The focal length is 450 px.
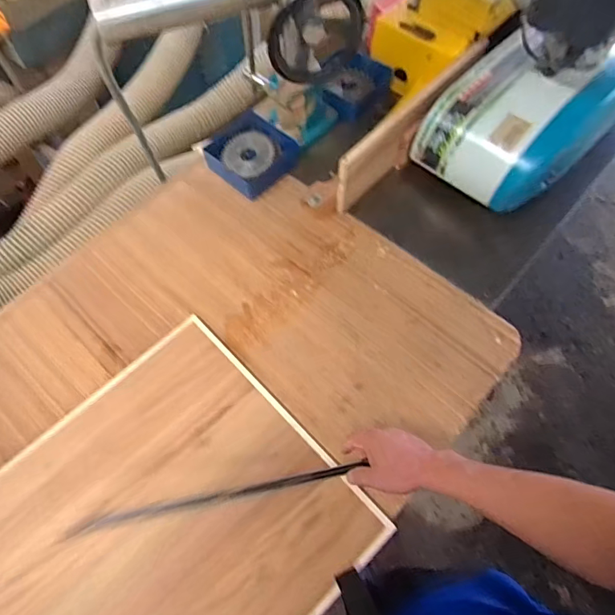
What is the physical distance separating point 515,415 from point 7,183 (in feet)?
7.60

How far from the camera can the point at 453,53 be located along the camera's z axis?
101.7cm

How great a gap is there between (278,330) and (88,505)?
0.41 metres

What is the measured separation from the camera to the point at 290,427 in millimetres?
742

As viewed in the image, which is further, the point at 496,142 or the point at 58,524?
the point at 496,142

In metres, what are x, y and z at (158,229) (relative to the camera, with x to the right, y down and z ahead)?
(-0.316, -0.164, 0.933)

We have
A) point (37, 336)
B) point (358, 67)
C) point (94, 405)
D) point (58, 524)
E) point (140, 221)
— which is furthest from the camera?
point (358, 67)

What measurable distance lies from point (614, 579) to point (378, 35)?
3.640 ft

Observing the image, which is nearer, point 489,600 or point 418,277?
point 489,600

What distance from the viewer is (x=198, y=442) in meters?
0.72

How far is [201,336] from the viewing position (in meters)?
0.81

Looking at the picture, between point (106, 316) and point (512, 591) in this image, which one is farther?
point (106, 316)

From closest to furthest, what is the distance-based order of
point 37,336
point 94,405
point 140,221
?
point 94,405, point 37,336, point 140,221

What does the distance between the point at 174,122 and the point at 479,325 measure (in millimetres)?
1049

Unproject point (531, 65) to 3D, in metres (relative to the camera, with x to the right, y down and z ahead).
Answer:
(0.421, -0.458, 0.888)

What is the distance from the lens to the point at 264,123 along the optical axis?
100.8 centimetres

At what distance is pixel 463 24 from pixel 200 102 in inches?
31.49

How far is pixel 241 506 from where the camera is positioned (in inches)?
26.26

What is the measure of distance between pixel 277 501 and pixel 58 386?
0.43 meters

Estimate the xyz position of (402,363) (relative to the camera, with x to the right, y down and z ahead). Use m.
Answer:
(0.164, 0.100, 0.809)

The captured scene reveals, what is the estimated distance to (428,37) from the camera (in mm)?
1026

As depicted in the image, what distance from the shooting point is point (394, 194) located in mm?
1048

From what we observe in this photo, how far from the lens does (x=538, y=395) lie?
1.74 meters
